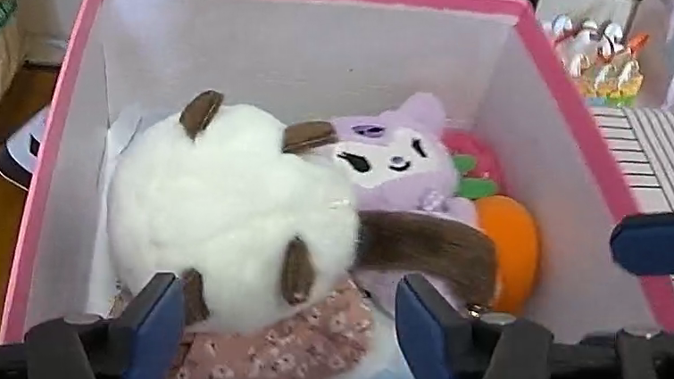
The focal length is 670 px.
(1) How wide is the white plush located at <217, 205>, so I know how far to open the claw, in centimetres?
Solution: about 8.0 cm
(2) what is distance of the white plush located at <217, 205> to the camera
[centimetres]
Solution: about 19.5 cm
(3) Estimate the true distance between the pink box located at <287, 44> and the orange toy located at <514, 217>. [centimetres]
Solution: about 13.2 cm
